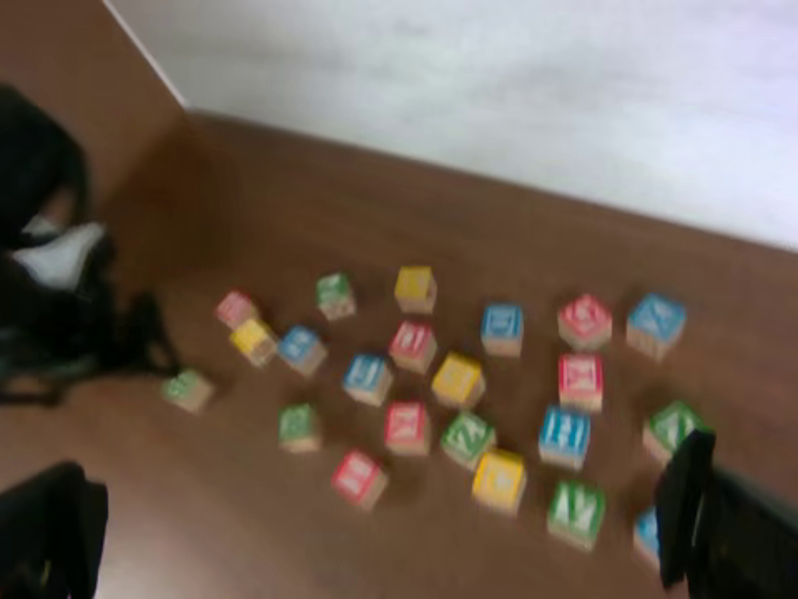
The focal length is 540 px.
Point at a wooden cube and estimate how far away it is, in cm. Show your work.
Position in the image: (414, 346)
Edge pixels: (392, 340), (435, 353)
Size in pixels = √((435 - 392)² + (353 - 340)²) = 45 px
True size ≈ 4.0 cm
Depth = focal length · true size / size in pixels = 540 · 4.0 / 45 = 48.0 cm
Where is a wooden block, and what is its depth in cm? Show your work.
Position in the image: (359, 481)
Edge pixels: (339, 466), (382, 494)
Size in pixels = √((382 - 339)² + (494 - 466)²) = 51 px
True size ≈ 4.2 cm
Depth = focal length · true size / size in pixels = 540 · 4.2 / 51 = 44.5 cm
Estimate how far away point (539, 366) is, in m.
0.463
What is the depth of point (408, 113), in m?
0.598
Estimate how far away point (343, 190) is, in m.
0.688
